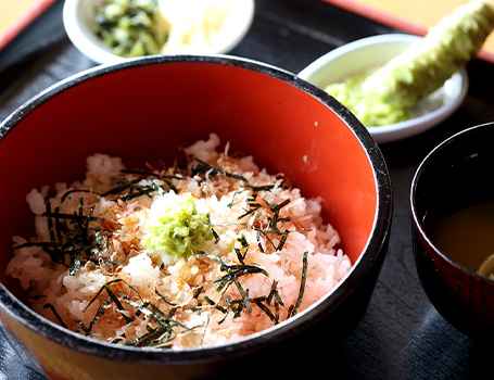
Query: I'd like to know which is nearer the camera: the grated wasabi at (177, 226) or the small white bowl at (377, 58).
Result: the grated wasabi
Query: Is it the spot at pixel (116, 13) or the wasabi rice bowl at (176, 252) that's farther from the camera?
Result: the spot at pixel (116, 13)
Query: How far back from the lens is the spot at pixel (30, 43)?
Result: approximately 475 millimetres
